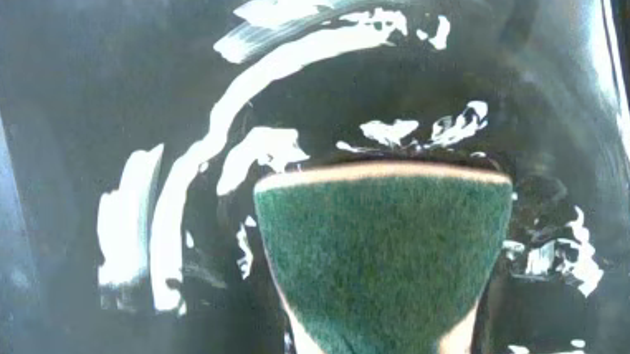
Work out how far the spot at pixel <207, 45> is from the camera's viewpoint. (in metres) Approximately 0.140 metres.
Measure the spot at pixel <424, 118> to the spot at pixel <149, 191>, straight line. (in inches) It's about 2.8 inches.
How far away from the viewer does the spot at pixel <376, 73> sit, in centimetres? The camera is 13.7 centimetres from the spot at pixel <376, 73>.
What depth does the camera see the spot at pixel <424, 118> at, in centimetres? Roughly 13.6 centimetres.
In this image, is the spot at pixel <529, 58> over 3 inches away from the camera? yes
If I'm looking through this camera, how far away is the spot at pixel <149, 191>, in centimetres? That's 14.1 centimetres.
